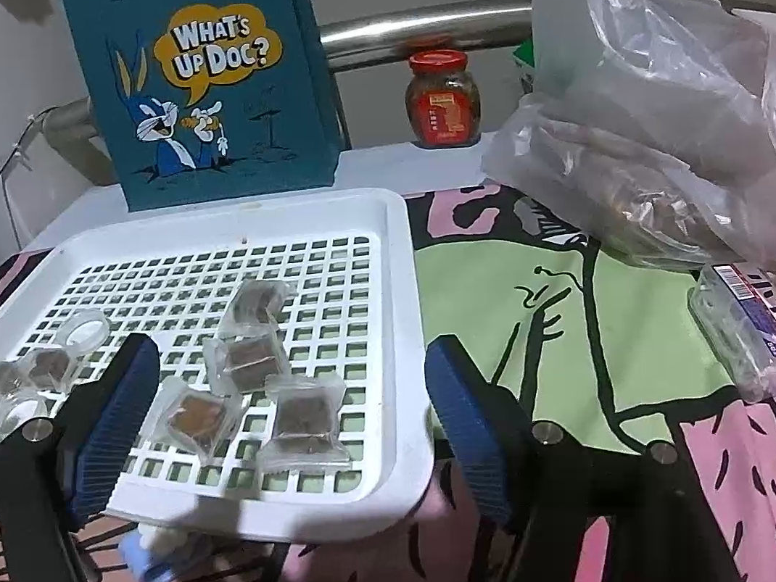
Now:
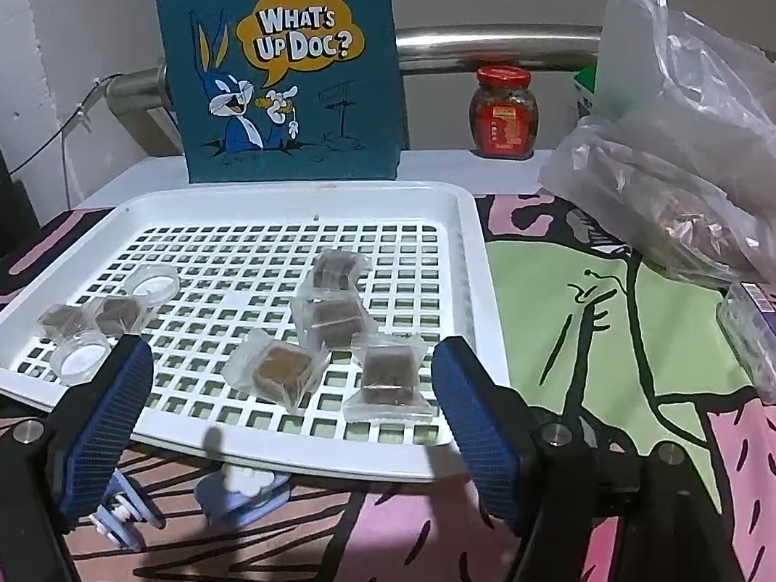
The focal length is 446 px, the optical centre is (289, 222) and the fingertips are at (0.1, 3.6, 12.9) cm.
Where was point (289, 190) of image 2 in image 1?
[217, 214]
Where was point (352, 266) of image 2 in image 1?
[271, 296]
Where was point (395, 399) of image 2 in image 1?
[308, 447]
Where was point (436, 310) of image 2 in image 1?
[364, 335]
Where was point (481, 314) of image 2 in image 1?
[402, 341]
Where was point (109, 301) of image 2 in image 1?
[42, 353]
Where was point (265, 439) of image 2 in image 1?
[184, 493]
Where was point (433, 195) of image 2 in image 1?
[361, 204]
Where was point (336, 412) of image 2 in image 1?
[253, 460]
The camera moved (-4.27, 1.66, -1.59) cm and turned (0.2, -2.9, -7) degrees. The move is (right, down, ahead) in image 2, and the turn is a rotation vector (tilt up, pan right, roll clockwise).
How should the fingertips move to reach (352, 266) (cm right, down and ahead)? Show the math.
Match in image 1: (271, 296)
Lens distortion: small
With the camera's turn undone = (271, 296) rotated by (-0.2, 2.9, 7) degrees = (285, 296)
Shift in x = 285 − 352 = -67 px
Pixels from centre = 285 − 289 = -4 px
Depth = (focal length × move right − pixels from centre × move ahead) ÷ shift = (446 × (-4.27) − (-4) × (-1.59)) ÷ (-67) = (-1904.42 − 6.36) ÷ (-67) = -1910.78 ÷ (-67) = 28.5 cm
Right of the camera = (x − centre x) × depth ÷ focal length = (352 − 289) × 28.5 ÷ 446 = 4.0 cm
Down from the camera = (y − centre y) × depth ÷ focal length = (266 − 222) × 28.5 ÷ 446 = 2.8 cm
Offset = (right, down, depth) − fingertips = (4.0, 2.8, 28.5) − (0.1, 3.6, 12.9) = (3.9, -0.8, 15.6) cm
Between the fingers? no
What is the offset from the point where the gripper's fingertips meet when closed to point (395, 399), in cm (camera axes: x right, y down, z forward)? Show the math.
Match in image 1: (308, 447)
Lens distortion: too large to triangulate
Estimated depth ≈ 18.9 cm
Right of the camera ≈ 4.9 cm
Down from the camera ≈ 8.1 cm
Offset = (right, down, depth) − fingertips = (4.9, 8.1, 18.9) − (0.1, 3.6, 12.9) = (4.8, 4.5, 6.0) cm
Between the fingers? no
